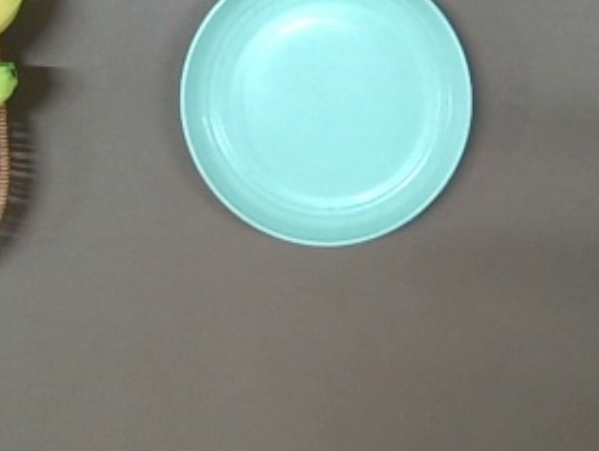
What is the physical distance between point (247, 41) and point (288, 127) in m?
0.066

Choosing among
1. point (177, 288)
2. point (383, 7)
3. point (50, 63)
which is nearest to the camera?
point (383, 7)

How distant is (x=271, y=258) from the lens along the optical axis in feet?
2.049

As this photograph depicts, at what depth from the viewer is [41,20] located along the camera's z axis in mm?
588

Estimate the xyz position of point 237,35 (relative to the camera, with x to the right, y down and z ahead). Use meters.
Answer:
(-0.042, -0.131, 0.570)

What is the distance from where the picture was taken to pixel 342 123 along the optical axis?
58.7 cm

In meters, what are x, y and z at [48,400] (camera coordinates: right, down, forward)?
(-0.198, 0.138, 0.673)

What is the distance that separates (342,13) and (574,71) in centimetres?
16.7

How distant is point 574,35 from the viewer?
56.2 cm

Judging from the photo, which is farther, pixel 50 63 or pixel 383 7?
pixel 50 63

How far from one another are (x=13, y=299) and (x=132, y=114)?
175 mm

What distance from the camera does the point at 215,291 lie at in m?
0.635

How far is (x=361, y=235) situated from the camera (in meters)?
0.591

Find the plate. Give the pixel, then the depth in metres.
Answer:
(329, 97), 0.583 metres

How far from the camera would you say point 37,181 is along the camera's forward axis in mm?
622

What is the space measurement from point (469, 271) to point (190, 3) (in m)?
0.279

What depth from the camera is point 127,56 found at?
0.591 metres

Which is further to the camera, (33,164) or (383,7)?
(33,164)
